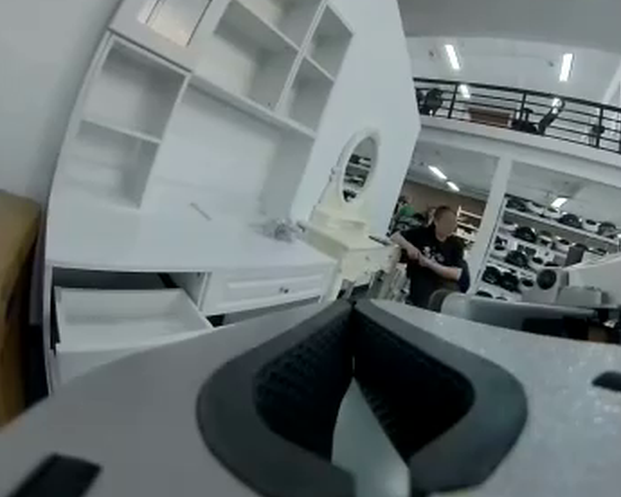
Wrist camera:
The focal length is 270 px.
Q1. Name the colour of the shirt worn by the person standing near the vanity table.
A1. Black

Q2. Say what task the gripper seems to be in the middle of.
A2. Unclear; possibly tidying a white desk

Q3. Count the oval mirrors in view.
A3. One

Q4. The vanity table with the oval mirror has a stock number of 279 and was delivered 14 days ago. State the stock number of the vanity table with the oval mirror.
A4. The vanity table's stock number is 279.

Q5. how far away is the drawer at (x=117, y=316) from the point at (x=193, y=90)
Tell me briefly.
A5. Straight line: 0.91m.

